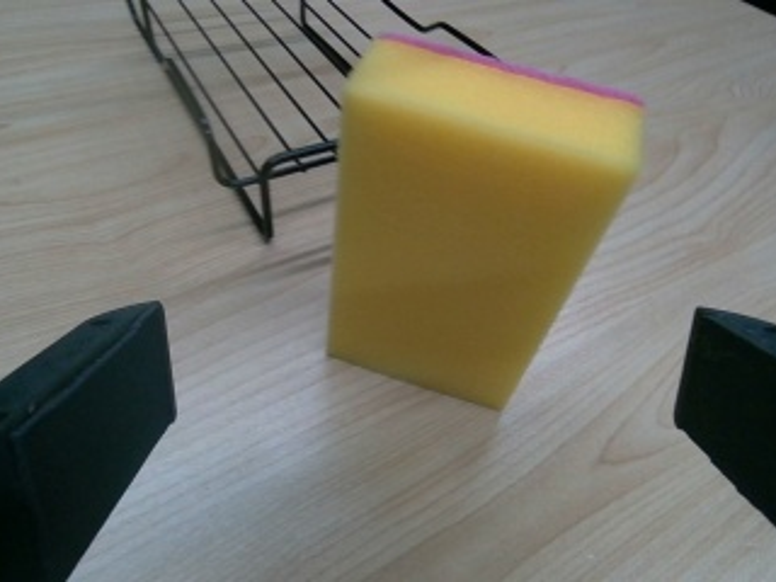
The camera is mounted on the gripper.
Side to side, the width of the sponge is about 7 cm.
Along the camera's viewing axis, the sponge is 13 cm out.
